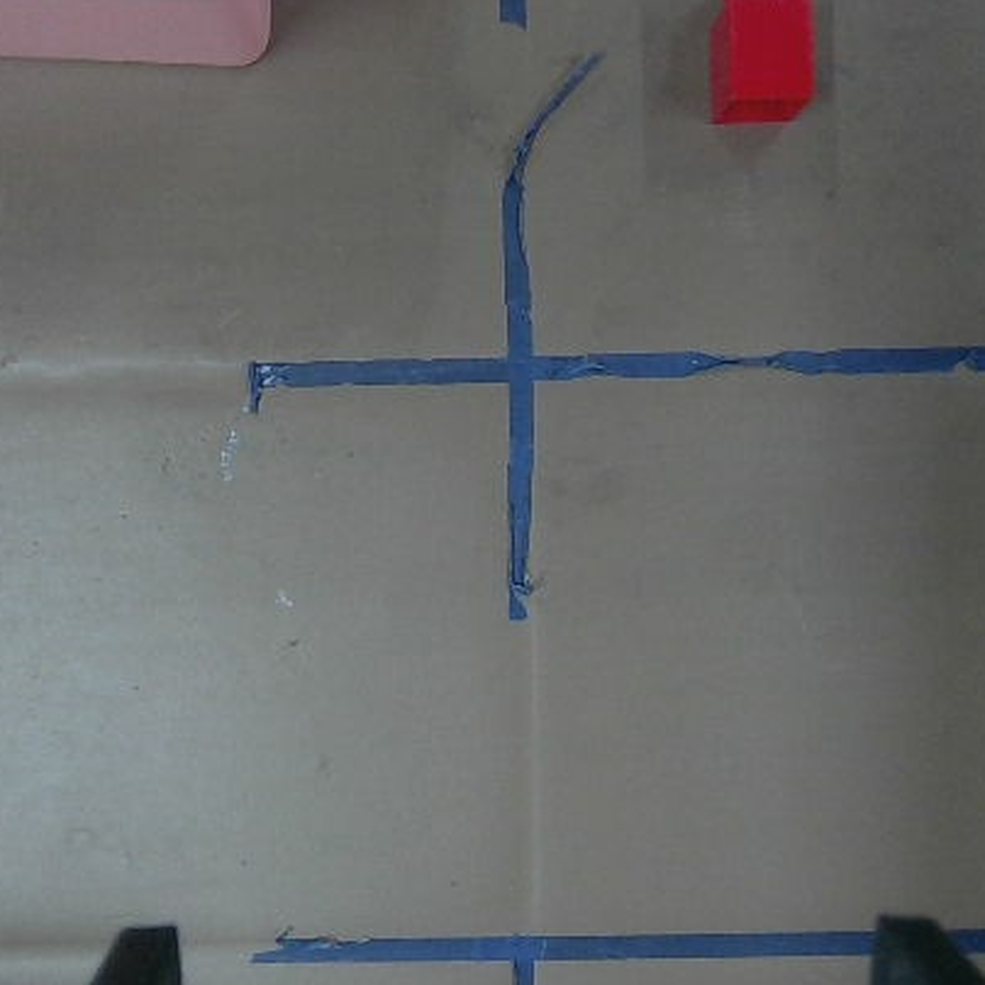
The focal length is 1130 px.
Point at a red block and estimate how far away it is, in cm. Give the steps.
Pixel: (764, 32)
Opposite edges: (713, 39), (813, 39)
Apparent span = 813 - 713 = 100 px
Real span ≈ 3.6 cm
Depth = focal length * real span / apparent span = 1130 * 3.6 / 100 = 40.7 cm
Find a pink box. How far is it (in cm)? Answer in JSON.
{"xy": [142, 8], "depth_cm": 37.7}
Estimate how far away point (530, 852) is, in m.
0.472
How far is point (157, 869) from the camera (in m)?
0.474
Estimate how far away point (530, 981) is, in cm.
47.6
